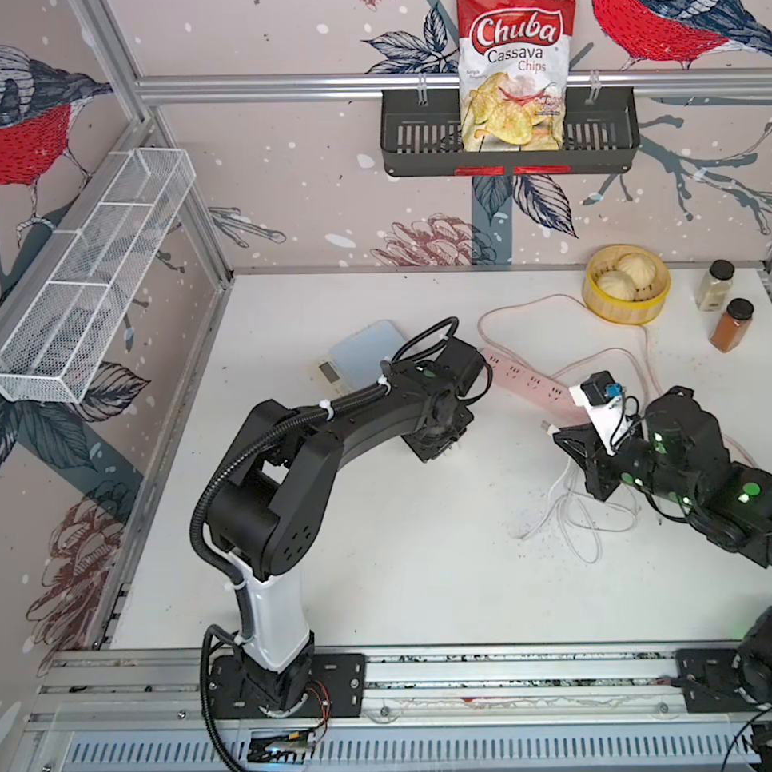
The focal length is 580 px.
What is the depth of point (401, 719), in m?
0.726
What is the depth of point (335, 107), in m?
1.011
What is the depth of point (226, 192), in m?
1.129
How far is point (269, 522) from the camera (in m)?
0.489
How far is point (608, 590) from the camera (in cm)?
83.6
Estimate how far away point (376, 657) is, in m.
0.782
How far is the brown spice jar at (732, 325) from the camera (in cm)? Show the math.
Edge pixels: (718, 352), (747, 298)
True size ≈ 11.4 cm
Apparent size = √((747 − 718)² + (352 − 298)²) = 61 px
Distance from the camera = focal length × true size ÷ apparent size = 580 × 11.4 ÷ 61 = 108.4 cm
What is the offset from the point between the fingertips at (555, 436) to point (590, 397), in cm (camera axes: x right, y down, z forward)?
2.5, -6.7, -10.3
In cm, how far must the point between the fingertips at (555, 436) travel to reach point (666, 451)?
19.8
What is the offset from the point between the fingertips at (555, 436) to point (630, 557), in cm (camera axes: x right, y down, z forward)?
12.4, 19.7, 8.6
